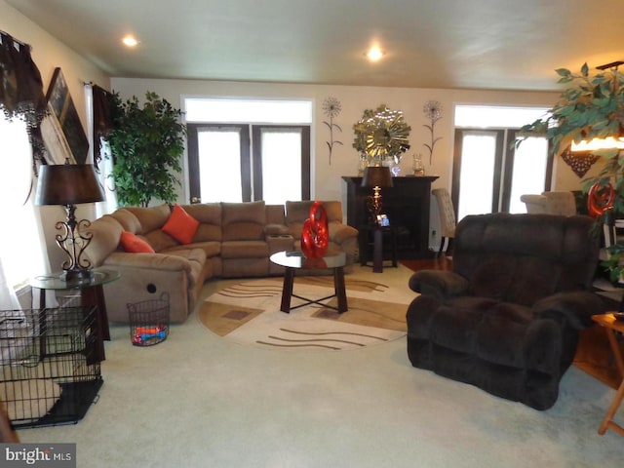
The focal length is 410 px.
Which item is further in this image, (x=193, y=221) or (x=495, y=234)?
(x=193, y=221)

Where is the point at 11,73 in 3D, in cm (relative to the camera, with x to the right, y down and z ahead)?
(-226, -121, 306)

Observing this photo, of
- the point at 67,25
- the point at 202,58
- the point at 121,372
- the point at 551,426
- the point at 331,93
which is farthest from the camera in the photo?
the point at 331,93

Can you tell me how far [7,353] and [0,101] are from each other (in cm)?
176

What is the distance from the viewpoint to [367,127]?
640 cm

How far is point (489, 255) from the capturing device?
121 inches

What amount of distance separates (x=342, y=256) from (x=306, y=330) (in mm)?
800

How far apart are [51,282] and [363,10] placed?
3083 mm

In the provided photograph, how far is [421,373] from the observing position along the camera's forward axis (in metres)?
2.73

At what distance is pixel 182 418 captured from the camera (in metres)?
2.24

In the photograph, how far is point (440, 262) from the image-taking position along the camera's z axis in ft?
19.9

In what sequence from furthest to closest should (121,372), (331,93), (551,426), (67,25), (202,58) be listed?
1. (331,93)
2. (202,58)
3. (67,25)
4. (121,372)
5. (551,426)

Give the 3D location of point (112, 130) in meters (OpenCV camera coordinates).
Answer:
(-2.55, -1.33, 5.20)

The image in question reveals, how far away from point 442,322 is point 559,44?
332 cm

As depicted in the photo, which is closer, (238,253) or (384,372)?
(384,372)

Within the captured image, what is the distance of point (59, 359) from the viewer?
2.92 m

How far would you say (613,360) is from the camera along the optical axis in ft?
9.45

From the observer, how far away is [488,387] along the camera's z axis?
2453mm

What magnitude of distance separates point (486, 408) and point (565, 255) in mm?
1179

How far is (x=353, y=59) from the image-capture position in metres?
4.76

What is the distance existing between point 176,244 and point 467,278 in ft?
11.6

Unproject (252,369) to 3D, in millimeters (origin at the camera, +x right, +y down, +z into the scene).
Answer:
(-410, 923, 2781)

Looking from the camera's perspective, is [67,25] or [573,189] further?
[573,189]
